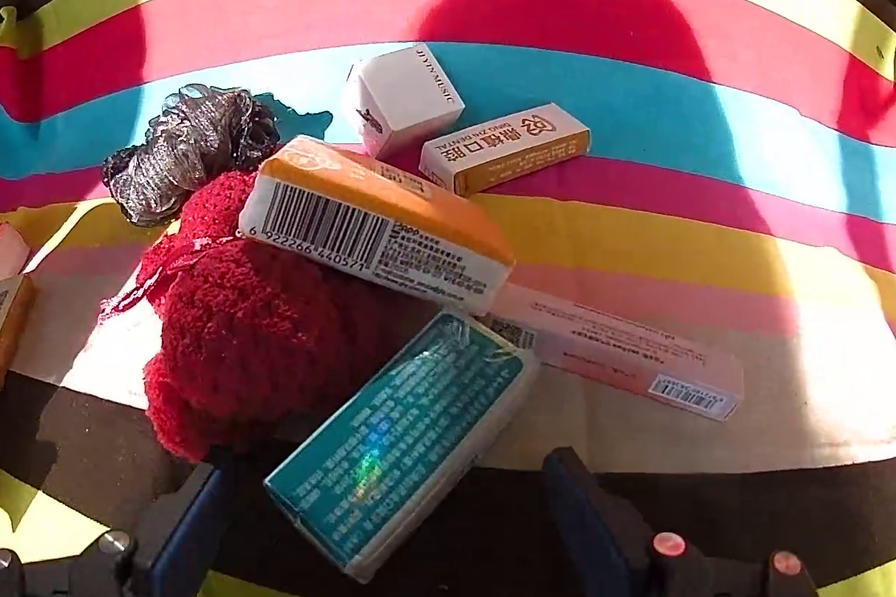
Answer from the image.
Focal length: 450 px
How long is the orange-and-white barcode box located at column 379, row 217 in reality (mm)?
~72 mm.
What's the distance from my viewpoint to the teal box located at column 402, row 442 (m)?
~0.098 m.
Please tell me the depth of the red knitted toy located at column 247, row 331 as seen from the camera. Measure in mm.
~101 mm.
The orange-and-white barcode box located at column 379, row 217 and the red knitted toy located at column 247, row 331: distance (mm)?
~43 mm.
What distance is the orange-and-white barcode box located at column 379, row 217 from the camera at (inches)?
~4.4 in.
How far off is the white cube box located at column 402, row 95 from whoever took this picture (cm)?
~18.4 cm.
